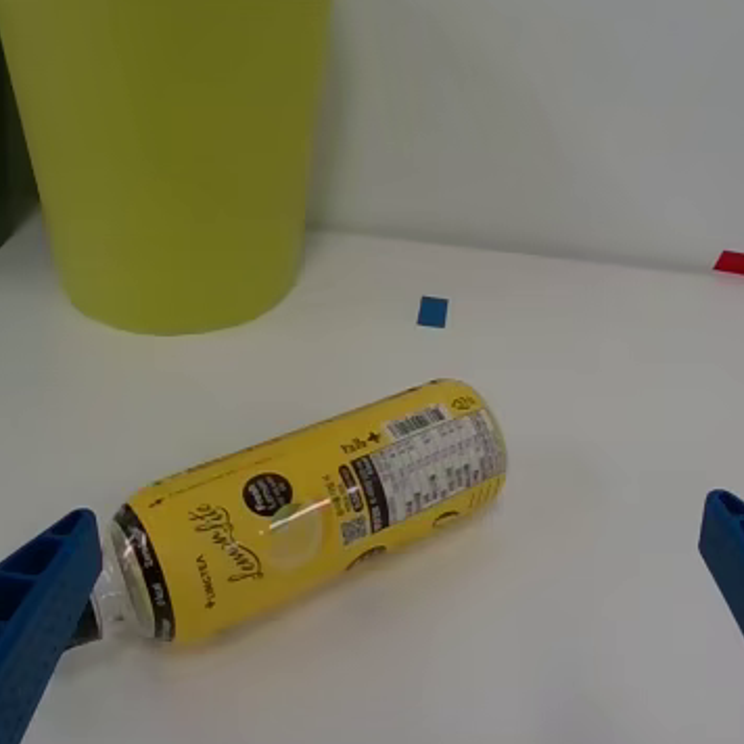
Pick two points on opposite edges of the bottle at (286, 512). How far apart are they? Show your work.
Actual size ≈ 6.1 cm
Edges: (260, 446), (316, 586)
Size in the image = sqrt((316 - 260)^2 + (586 - 446)^2) = 151 px
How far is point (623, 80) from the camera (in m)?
0.581
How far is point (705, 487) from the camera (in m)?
0.432
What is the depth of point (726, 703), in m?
0.324
